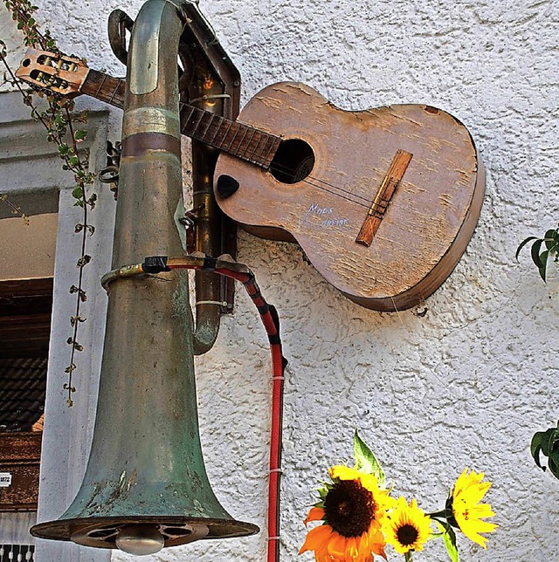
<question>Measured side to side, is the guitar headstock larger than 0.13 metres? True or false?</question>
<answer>False</answer>
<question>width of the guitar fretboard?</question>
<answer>About 0.06 metres across.</answer>
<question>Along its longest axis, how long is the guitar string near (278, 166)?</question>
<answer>Estimated 0.61 metres.</answer>
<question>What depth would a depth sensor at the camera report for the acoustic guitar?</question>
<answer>It's 2.80 metres away.</answer>
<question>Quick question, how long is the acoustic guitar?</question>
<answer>0.96 metres.</answer>
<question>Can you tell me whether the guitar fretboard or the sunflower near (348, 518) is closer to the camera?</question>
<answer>The sunflower is the nearer one.</answer>
